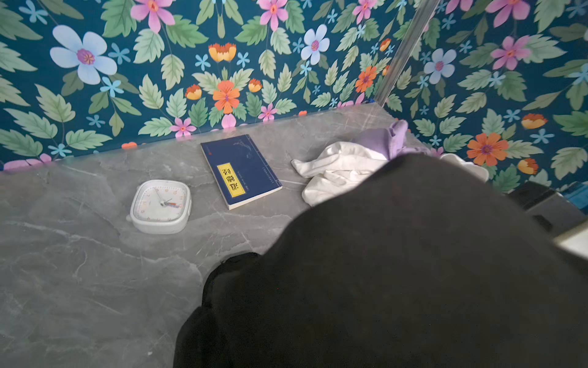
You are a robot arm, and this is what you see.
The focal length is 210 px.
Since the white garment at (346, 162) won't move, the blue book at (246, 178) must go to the right in the image to meet it.
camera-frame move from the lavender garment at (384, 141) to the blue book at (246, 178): 27.8 cm to the left, 6.3 cm down and 7.6 cm forward
